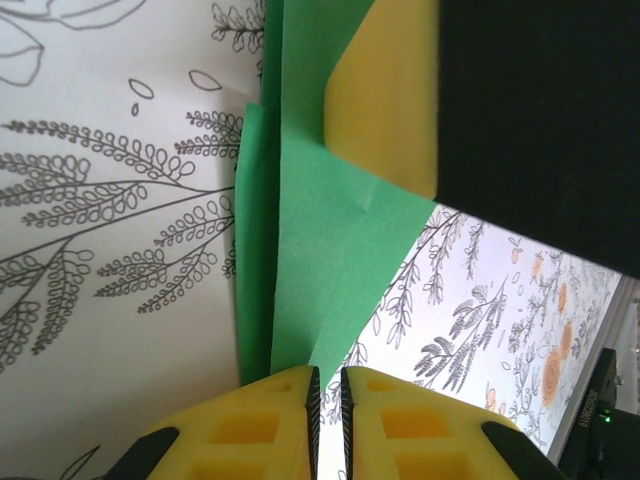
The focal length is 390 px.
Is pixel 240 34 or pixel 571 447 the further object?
pixel 571 447

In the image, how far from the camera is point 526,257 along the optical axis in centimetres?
21.9

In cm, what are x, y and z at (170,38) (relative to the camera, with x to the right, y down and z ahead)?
(-2.9, -3.8, 7.3)

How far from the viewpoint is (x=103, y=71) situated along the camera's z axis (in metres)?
0.07

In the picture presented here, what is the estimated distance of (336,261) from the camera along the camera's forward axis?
98 mm

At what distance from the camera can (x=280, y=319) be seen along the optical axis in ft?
0.30

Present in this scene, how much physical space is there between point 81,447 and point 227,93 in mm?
71

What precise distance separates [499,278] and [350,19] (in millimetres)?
144

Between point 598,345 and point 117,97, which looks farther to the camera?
point 598,345

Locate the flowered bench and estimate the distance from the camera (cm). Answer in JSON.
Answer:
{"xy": [111, 301], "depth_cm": 6.8}

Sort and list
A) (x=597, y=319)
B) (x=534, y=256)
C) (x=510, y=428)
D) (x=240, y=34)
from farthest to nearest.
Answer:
1. (x=597, y=319)
2. (x=534, y=256)
3. (x=240, y=34)
4. (x=510, y=428)

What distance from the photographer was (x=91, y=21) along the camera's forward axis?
64 millimetres

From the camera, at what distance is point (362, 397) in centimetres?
7.3

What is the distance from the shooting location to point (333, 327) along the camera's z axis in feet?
0.34

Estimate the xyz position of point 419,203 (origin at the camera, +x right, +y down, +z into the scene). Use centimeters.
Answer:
(3.1, -1.2, 12.4)

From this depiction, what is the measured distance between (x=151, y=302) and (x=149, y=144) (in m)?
0.03

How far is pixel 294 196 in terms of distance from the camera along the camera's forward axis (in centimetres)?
8.9

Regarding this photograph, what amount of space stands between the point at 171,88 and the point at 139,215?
0.03 metres
